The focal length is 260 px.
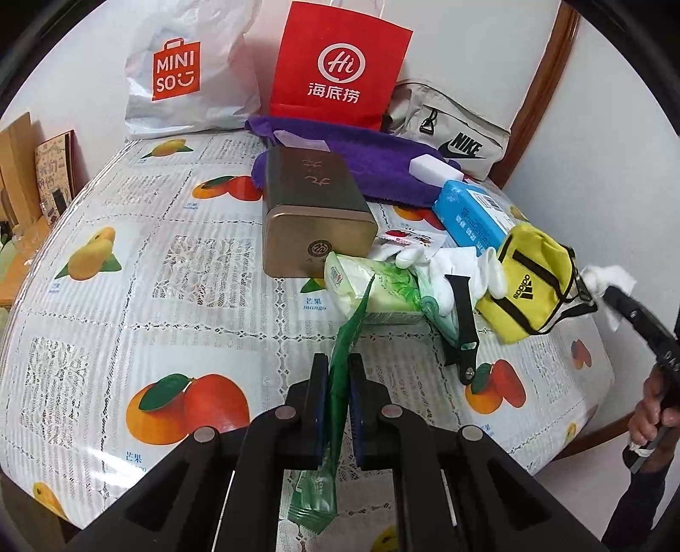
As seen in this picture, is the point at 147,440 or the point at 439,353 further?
the point at 439,353

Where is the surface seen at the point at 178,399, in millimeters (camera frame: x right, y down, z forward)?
(-94, 62, 126)

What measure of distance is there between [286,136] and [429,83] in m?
0.333

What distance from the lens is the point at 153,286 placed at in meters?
0.165

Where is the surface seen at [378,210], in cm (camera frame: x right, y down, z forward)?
(5.2, -10.3, 30.5)

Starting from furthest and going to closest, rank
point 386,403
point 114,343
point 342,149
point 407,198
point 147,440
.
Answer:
1. point 342,149
2. point 407,198
3. point 114,343
4. point 147,440
5. point 386,403

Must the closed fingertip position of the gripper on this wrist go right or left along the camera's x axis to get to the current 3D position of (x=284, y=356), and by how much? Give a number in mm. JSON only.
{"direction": "left", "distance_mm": 33}

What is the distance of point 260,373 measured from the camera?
0.152 metres

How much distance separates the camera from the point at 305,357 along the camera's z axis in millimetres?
168

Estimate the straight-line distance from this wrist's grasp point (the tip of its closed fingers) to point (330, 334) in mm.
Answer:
54

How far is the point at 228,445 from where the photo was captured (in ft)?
0.203

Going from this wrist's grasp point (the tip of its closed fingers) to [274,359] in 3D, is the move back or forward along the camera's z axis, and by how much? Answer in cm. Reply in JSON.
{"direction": "forward", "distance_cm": 3.0}

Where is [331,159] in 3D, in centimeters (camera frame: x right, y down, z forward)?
(-0.4, -13.0, 22.7)

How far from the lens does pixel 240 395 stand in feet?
0.458

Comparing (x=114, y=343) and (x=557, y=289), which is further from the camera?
(x=557, y=289)

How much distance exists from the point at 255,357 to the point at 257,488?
11.9cm

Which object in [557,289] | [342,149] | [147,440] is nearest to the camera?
[147,440]

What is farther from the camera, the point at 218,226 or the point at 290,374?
the point at 218,226

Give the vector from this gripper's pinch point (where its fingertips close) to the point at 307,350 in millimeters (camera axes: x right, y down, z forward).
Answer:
(-19, 3, 41)

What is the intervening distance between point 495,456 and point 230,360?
149 millimetres

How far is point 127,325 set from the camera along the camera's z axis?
0.463 ft

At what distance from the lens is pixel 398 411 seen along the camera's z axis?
0.240 ft

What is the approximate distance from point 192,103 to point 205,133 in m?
0.069

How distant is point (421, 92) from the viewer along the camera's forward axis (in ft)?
1.314

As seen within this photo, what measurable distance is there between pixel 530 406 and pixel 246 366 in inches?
10.10

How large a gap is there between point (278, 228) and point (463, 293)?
5.95 inches

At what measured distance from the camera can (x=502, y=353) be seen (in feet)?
0.716
